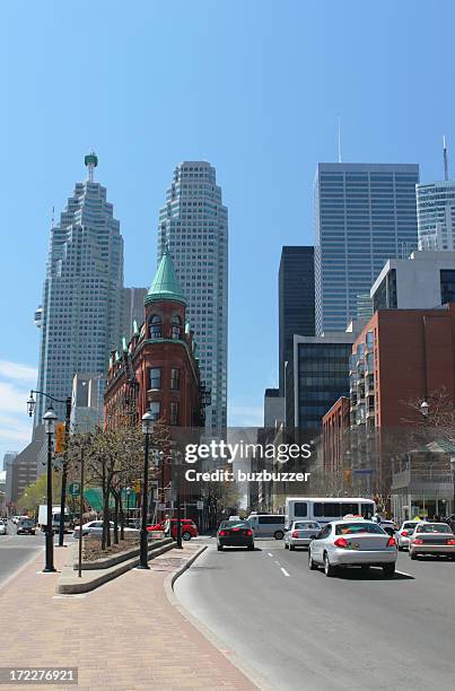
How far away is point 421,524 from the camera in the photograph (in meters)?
30.6

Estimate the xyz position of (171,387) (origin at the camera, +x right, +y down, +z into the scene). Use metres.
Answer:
(-5.69, 4.27, 77.75)

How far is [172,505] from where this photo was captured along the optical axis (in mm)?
72125

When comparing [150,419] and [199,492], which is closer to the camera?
[150,419]

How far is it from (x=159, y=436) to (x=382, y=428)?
92.7ft

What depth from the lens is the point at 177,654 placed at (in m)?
9.09

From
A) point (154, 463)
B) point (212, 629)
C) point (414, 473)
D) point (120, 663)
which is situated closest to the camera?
point (120, 663)

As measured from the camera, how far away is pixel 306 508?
161 ft

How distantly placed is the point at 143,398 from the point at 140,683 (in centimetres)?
7091

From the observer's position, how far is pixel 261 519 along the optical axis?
2307 inches

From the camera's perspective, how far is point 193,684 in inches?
296

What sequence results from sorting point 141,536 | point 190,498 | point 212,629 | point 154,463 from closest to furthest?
point 212,629, point 141,536, point 154,463, point 190,498

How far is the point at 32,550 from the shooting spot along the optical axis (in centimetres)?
3866

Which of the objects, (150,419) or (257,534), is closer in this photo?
(150,419)

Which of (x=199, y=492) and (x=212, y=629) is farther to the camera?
(x=199, y=492)

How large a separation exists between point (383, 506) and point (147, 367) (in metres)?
26.9

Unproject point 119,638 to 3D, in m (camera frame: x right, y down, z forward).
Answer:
(-1.44, 3.89, 10.25)

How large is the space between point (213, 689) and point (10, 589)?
36.1ft

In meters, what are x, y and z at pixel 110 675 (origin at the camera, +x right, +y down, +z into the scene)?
(-1.21, 3.39, 7.92)

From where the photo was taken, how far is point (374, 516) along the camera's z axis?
48312 millimetres

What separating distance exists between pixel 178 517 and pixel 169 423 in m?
37.9

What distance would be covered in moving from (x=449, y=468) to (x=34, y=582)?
53.8 metres

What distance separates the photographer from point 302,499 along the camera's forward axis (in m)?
49.3
